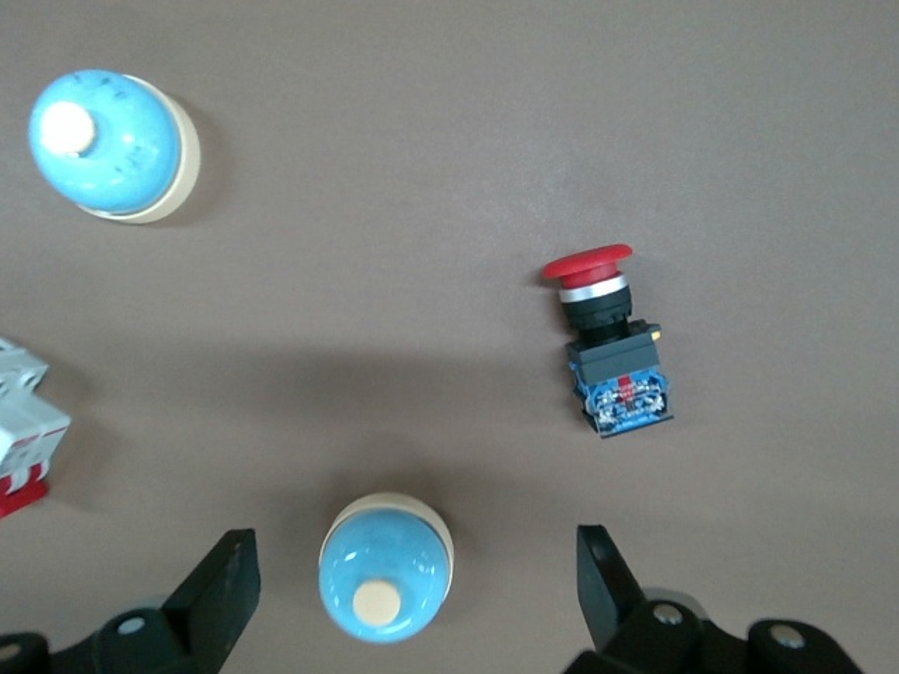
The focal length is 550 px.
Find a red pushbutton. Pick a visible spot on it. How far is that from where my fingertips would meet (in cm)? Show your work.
Where the fingertips would meet: at (416, 537), depth: about 16.4 cm
Red pushbutton: at (585, 267), depth: about 21.6 cm
Forward = object depth - fingertip depth = 21.6 - 16.4 = 5.2 cm
Right of the fingertips: about 6.4 cm
Down from the fingertips: about -8.8 cm
Distance = sqrt(forward^2 + right^2 + down^2) = sqrt(5.2^2 + 6.4^2 + (-8.8)^2) = 12.1 cm
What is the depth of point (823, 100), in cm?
24.1
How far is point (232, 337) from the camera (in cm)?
25.9
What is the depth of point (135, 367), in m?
0.262
